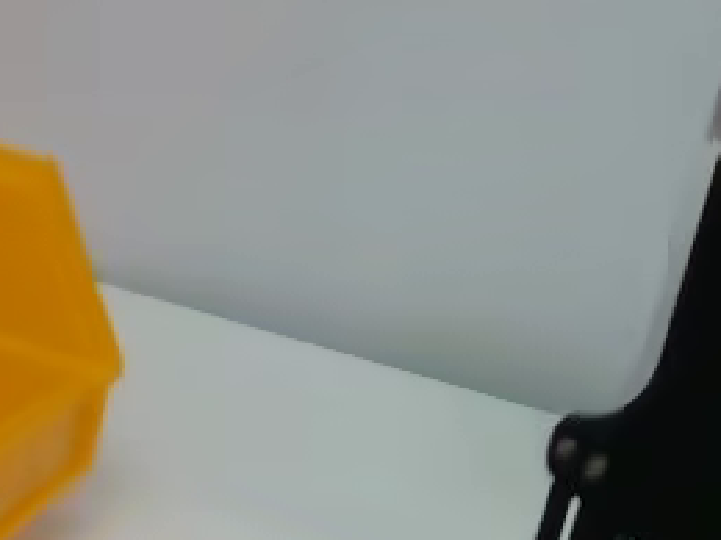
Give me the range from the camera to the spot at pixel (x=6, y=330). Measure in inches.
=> approximately 22.1 inches
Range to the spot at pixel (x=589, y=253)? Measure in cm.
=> approximately 85.2 centimeters
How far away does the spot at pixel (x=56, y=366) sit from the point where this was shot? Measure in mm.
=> approximately 551 millimeters
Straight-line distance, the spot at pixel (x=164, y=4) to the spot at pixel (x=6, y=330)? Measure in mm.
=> approximately 330 millimeters
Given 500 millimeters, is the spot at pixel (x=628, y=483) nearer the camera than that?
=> yes
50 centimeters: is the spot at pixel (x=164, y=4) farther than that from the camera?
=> yes
